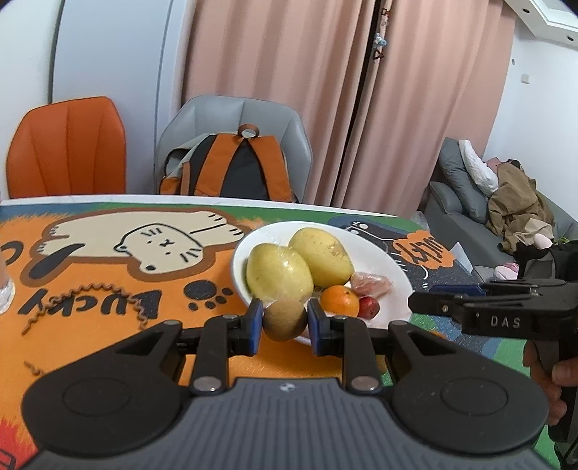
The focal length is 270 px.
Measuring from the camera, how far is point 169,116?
867 mm

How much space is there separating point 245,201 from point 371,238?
235mm

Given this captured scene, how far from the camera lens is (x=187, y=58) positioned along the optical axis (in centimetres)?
108.1

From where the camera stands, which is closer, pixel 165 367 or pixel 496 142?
pixel 165 367

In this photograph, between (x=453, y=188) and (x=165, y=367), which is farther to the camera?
(x=453, y=188)

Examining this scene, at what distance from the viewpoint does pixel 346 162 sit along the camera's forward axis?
162.3 cm

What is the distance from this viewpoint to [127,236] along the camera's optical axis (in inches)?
12.89

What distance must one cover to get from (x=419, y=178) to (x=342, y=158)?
718 millimetres

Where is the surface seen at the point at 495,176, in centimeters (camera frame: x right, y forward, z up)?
(165.3, 160.1, 50.3)

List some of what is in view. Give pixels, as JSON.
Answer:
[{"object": "glass", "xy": [5, 289]}]

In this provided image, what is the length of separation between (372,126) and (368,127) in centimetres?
2.4

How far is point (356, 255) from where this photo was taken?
1.157ft

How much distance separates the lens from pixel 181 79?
43.22 inches

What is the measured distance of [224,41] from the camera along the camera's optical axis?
1.092 m

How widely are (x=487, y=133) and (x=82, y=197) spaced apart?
278.3 cm

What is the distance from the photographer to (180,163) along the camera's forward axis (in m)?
0.674

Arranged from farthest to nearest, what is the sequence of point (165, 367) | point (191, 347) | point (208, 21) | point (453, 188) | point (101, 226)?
point (453, 188) > point (208, 21) > point (101, 226) > point (191, 347) > point (165, 367)

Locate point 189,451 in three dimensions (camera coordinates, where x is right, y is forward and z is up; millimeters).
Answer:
(-18, 37, -40)
